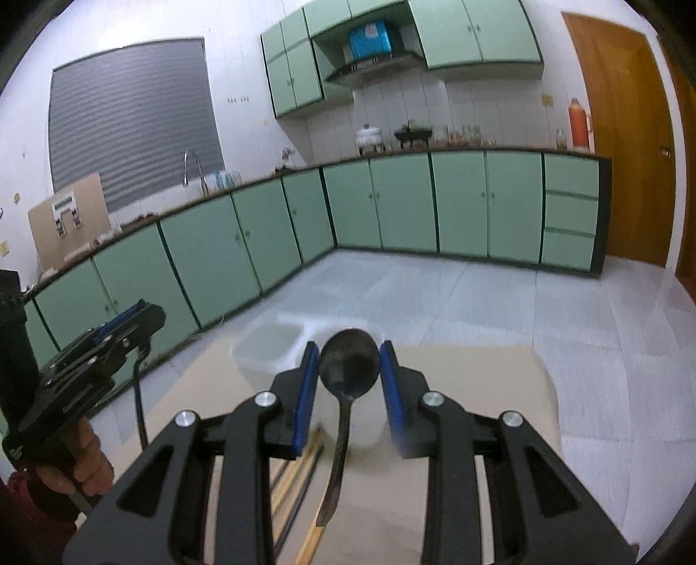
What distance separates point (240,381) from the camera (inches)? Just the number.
15.1
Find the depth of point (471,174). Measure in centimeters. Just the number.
142.8
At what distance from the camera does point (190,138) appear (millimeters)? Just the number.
1620
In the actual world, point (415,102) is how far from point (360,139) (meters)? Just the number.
0.597
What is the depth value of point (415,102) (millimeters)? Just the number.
1818
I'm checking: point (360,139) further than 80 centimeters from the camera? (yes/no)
Yes
